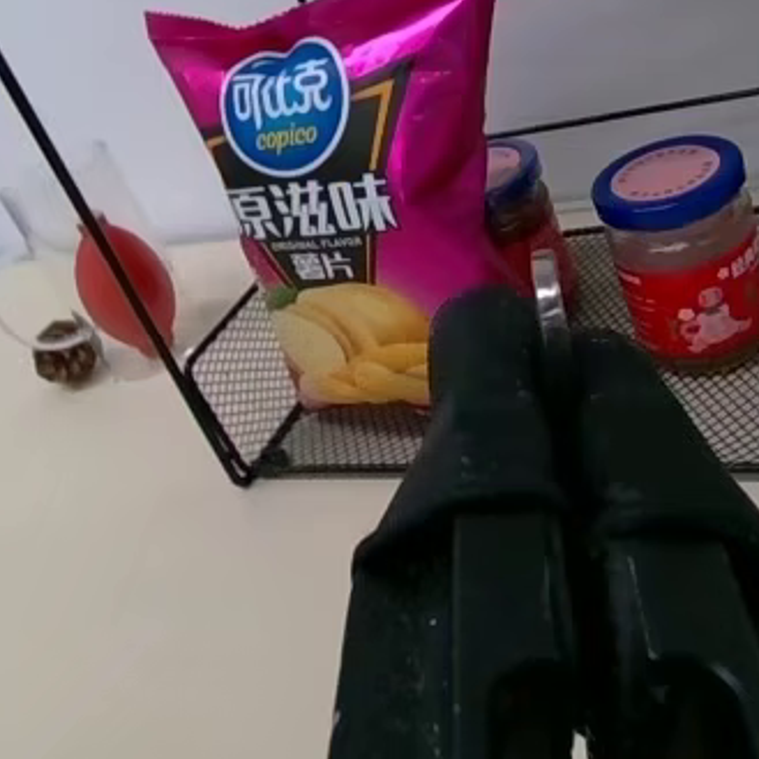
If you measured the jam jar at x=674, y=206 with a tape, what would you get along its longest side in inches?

approx. 3.8 in

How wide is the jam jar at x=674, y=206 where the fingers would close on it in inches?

approx. 2.2 in

